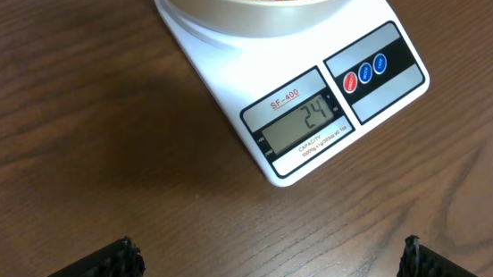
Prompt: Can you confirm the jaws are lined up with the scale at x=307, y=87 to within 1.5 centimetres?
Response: No.

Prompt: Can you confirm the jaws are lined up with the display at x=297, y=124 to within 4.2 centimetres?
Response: Yes.

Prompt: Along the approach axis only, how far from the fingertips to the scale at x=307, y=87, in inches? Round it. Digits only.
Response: 5

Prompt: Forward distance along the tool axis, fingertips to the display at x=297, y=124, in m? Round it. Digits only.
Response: 0.12

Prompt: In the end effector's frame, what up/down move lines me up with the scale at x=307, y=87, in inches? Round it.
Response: 1 up

